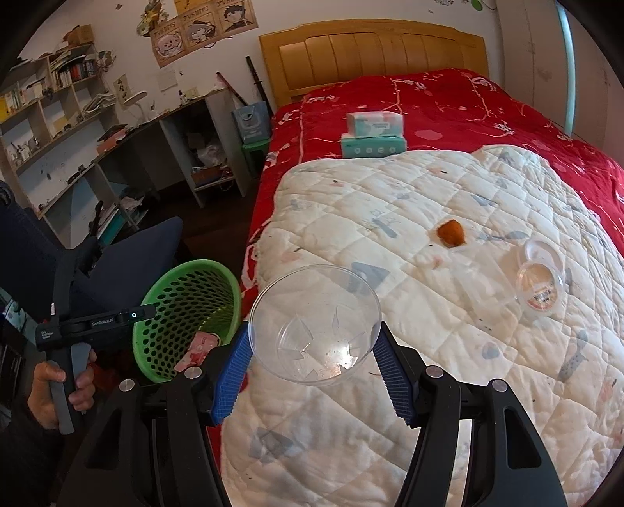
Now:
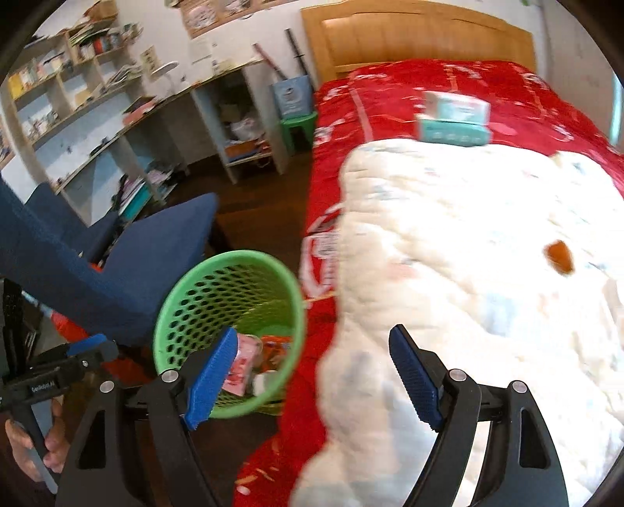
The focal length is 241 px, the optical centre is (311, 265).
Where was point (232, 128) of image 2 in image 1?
[197, 154]
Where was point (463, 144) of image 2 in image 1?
[380, 155]
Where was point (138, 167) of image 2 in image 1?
[112, 194]
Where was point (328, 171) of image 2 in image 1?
[268, 192]
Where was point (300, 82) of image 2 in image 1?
[258, 108]
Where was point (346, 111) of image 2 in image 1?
[292, 136]
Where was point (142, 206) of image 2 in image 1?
[118, 231]
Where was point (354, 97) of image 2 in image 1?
[300, 121]
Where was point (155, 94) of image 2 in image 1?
[126, 122]
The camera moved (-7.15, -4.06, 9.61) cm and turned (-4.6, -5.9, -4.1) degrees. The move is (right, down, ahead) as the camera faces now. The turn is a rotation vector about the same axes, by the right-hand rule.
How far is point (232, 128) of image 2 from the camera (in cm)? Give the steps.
Match in image 1: (197, 154)
Lens distortion: too large to triangulate
Depth by eye ≈ 130.9 cm
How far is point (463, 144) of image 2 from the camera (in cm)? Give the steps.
Match in image 1: (380, 155)
Lens distortion: too large to triangulate
Depth by eye ≈ 36.4 cm
